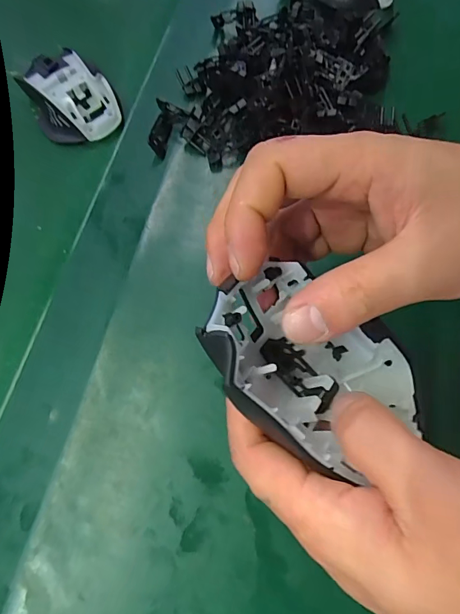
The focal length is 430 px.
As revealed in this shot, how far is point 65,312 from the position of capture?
0.314 metres

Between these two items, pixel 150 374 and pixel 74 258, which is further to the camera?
pixel 74 258

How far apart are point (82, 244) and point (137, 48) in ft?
3.535

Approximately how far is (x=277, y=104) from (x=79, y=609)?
0.370 m

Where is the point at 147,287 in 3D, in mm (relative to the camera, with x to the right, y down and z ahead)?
(-61, -15, 321)

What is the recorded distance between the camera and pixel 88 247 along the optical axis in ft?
1.102

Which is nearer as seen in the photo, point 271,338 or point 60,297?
point 271,338

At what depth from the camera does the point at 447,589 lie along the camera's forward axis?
136 mm

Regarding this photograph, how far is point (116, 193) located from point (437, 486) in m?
0.305

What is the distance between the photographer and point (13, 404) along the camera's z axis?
0.285 meters

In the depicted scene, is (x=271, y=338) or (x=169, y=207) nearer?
(x=271, y=338)

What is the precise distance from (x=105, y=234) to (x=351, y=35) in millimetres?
283

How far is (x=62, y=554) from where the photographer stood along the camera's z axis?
0.827 feet

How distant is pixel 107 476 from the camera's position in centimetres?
26.9

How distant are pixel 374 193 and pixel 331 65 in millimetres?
251

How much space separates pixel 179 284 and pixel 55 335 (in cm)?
9.5

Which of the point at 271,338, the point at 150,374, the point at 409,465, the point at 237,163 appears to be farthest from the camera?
the point at 237,163

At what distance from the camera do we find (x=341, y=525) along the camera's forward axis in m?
0.156

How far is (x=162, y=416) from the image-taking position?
0.284 meters

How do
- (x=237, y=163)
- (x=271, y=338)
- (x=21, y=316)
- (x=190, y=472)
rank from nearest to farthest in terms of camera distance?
(x=271, y=338)
(x=190, y=472)
(x=21, y=316)
(x=237, y=163)

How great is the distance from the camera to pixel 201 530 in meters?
0.257

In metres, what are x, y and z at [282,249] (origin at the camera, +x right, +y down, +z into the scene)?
(0.027, -0.030, 0.224)

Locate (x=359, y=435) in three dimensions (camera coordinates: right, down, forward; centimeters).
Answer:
(4.9, 4.9, 16.5)
